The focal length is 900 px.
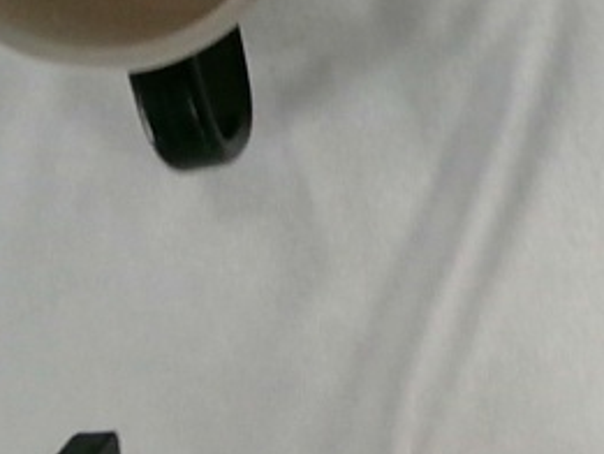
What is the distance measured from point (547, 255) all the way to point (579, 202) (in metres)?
0.020

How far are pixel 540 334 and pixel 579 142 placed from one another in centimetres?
6.6

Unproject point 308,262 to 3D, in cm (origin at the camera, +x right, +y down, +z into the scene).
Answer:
(0.3, 1.1, 29.4)

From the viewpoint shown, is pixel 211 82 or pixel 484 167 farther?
pixel 484 167

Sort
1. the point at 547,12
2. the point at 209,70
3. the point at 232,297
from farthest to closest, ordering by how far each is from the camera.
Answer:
the point at 232,297
the point at 547,12
the point at 209,70

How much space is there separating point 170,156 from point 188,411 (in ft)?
0.414

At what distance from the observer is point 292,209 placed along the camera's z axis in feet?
0.950

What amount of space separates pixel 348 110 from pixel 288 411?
0.341 ft

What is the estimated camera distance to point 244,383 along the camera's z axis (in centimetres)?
31.0

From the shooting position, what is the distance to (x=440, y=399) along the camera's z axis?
30.4 centimetres

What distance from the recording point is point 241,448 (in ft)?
1.042

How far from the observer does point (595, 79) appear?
265 millimetres

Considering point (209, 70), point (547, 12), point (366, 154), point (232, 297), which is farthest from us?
point (232, 297)

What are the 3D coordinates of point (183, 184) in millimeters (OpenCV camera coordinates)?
(-36, -14, 291)

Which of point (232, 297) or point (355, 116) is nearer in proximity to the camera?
point (355, 116)

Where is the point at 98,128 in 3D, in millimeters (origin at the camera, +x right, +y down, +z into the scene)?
(-62, -31, 289)

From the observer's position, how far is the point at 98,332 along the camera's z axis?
31.0cm

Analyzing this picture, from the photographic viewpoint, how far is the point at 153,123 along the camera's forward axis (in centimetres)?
21.1

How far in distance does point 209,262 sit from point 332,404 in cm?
6.3

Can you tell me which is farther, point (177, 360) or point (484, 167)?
point (177, 360)

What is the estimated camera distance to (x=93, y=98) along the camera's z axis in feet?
0.938

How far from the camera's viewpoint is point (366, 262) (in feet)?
0.959
